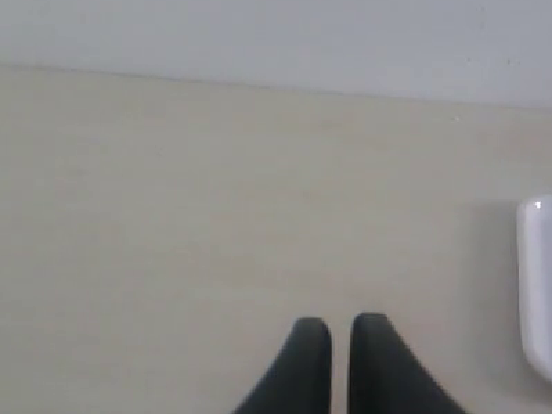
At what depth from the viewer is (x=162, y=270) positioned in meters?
0.45

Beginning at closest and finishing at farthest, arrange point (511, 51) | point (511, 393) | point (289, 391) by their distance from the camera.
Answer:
point (289, 391), point (511, 393), point (511, 51)

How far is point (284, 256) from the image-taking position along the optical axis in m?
0.46

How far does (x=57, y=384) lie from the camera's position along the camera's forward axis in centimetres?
36.7

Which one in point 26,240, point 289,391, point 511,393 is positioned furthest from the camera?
point 26,240

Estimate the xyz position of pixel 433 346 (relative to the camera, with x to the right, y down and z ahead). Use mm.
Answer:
(90, 80, 380)

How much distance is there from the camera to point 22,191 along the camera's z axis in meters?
0.54

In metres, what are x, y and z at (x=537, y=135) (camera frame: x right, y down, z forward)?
(0.240, -0.066, 0.609)

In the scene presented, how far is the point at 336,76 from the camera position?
2.211 feet

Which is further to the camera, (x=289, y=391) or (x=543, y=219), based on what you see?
(x=543, y=219)

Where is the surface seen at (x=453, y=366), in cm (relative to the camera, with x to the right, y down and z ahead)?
(9.7, 8.8, 36.7)

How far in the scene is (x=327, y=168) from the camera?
0.56 meters

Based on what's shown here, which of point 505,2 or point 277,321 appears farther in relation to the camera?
point 505,2

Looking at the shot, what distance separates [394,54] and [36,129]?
13.10 inches

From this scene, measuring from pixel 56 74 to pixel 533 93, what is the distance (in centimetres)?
48.5

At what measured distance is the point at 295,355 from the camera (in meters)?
0.10

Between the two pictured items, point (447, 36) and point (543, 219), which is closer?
point (543, 219)

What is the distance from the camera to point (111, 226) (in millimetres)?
493

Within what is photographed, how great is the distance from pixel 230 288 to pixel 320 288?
5.6 cm

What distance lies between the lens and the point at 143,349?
38.7cm

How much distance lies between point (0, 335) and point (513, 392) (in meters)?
0.28

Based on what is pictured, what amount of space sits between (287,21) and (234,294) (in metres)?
0.33

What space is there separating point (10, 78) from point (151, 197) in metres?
0.29
